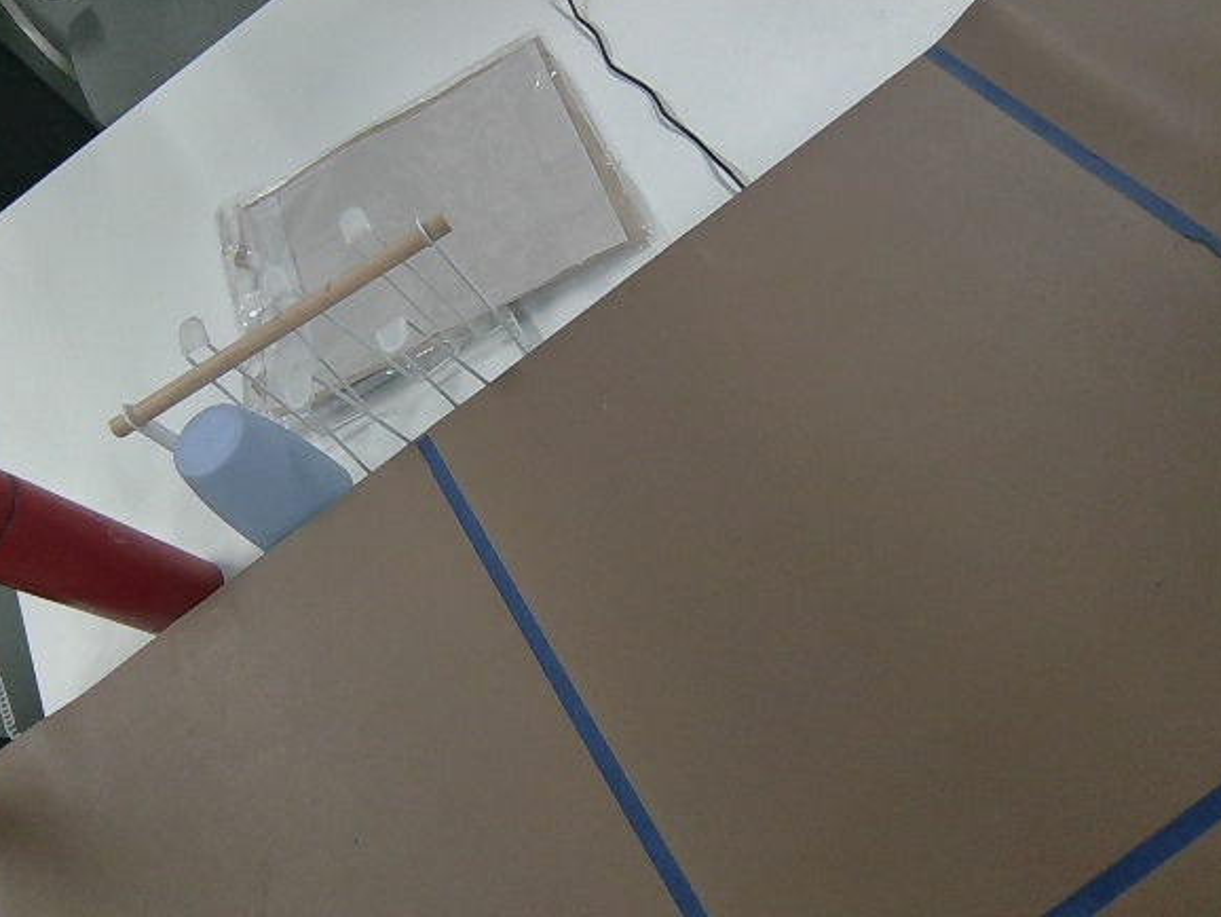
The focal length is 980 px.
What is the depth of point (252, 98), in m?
1.00
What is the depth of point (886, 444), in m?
0.52
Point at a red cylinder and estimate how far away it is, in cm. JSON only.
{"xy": [62, 550], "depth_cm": 60.2}
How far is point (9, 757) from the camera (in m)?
0.63
